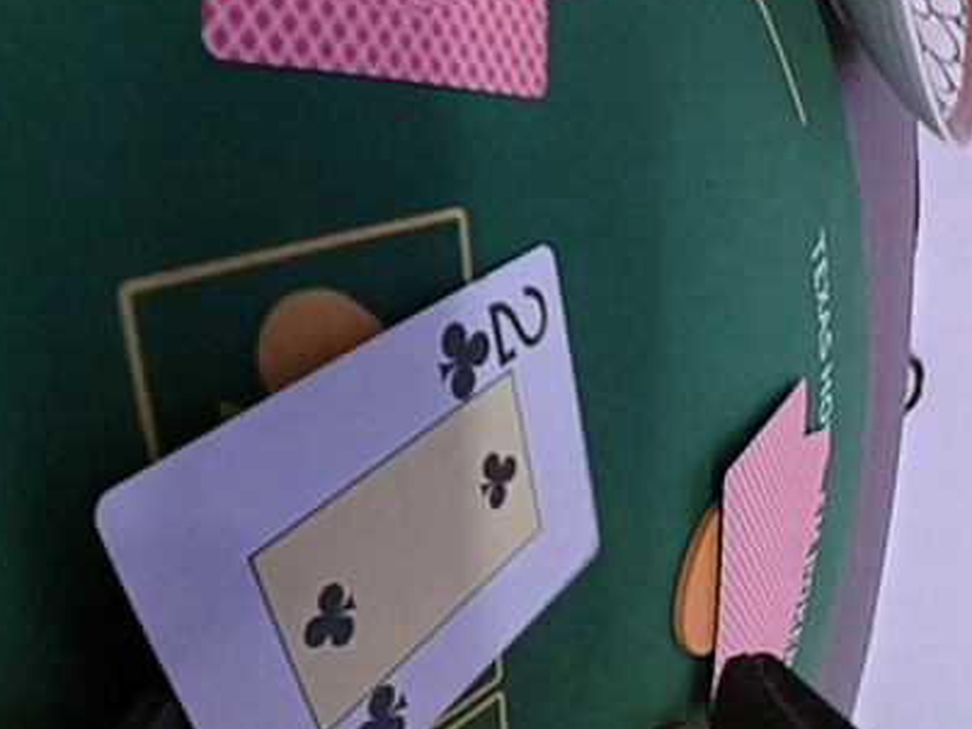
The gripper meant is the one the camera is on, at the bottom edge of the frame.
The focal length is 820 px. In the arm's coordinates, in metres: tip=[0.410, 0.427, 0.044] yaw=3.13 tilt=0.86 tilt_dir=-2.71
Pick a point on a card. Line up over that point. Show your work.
Card: pixel (340, 553)
Going straight down, the gripper lands at: (362, 658)
Error right in the picture ≈ -0.001 m
Error up in the picture ≈ 0.017 m
Picture right, in the arm's axes = (cos(yaw), sin(yaw)) = (cos(3.13), sin(3.13)) = (-1.000, 0.012)
Picture up, in the arm's axes = (-sin(yaw), cos(yaw)) = (-0.012, -1.000)
Move = error right × picture right + error up × picture up = -0.001 × (-1.000, 0.012) + 0.017 × (-0.012, -1.000) = (0.001, -0.017) m
Goal = tip + move = (0.410, 0.427) + (0.001, -0.017) = (0.411, 0.410) m
Distance to move = √(0.001² + (-0.017)²) = 0.017 m
Lined up before moving (within 0.02 m)? 0.017 < 0.02, so yes
